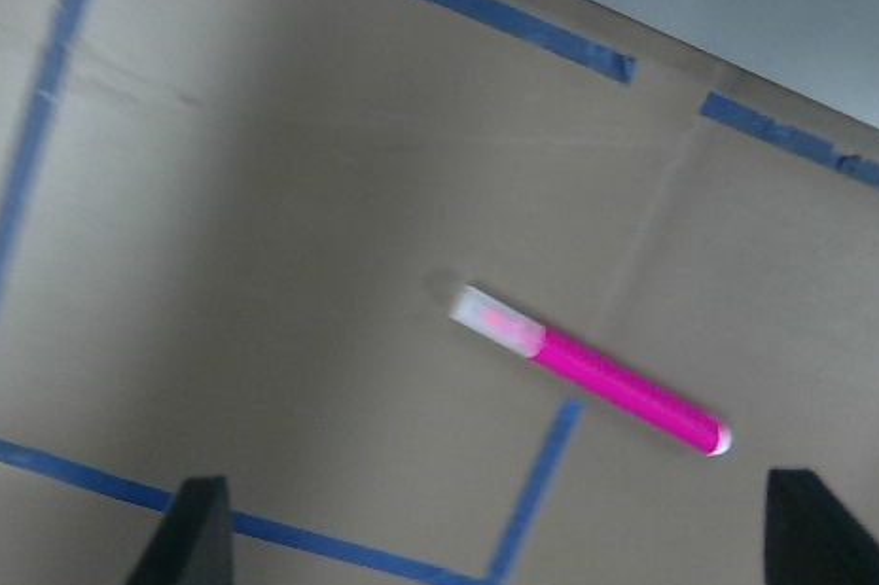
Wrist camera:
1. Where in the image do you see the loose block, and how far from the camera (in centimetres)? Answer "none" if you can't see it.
none
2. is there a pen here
yes
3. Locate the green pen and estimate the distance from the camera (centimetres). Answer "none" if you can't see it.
none
